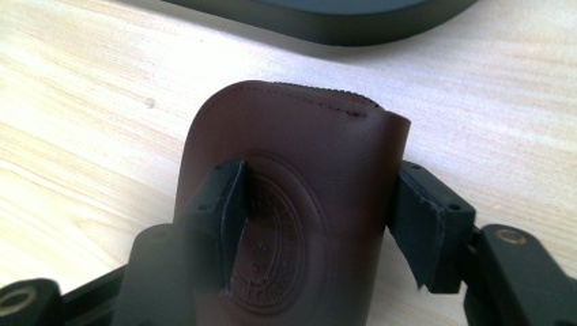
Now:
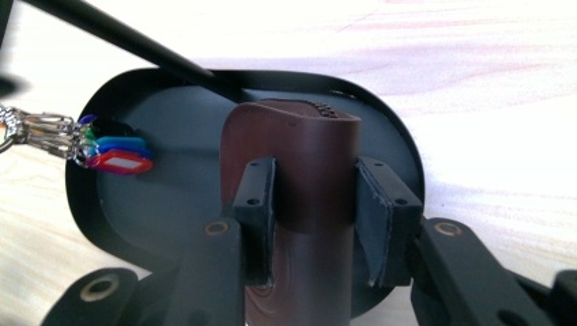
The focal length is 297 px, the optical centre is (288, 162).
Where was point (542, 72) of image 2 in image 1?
out of view
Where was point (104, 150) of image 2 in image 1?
out of view
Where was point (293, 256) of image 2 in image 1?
moved
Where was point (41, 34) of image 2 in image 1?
out of view
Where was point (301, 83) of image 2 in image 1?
out of view
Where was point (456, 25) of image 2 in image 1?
out of view
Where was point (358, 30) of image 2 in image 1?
out of view
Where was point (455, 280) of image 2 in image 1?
on the gripper
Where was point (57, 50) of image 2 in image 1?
out of view
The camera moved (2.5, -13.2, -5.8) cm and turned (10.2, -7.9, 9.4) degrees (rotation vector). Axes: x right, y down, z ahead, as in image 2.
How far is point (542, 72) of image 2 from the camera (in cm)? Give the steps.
Same point in image 1: out of view, so can't triangulate
Depth ≈ 16.3 cm
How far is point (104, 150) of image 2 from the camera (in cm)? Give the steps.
Same point in image 1: out of view, so can't triangulate
Depth ≈ 22.4 cm
